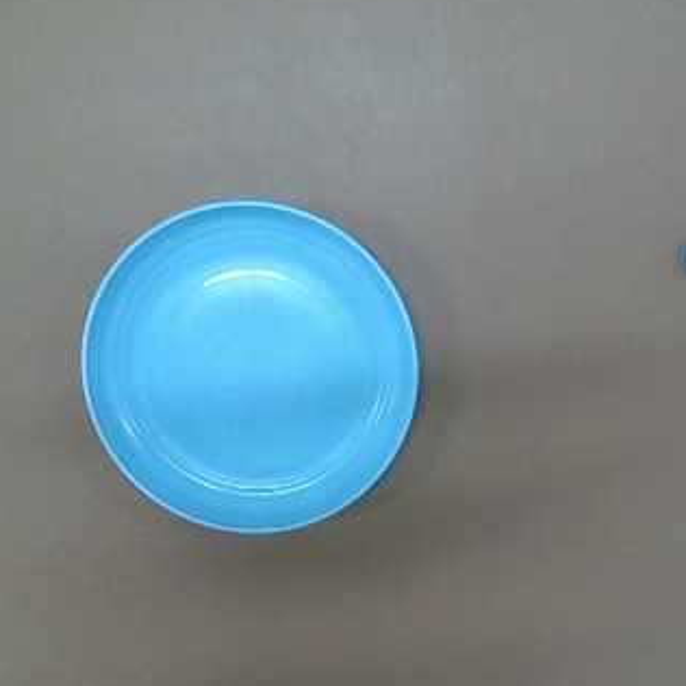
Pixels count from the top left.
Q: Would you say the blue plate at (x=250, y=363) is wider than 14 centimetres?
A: Yes.
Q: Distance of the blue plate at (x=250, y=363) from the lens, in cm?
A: I'd estimate 51.3 centimetres.
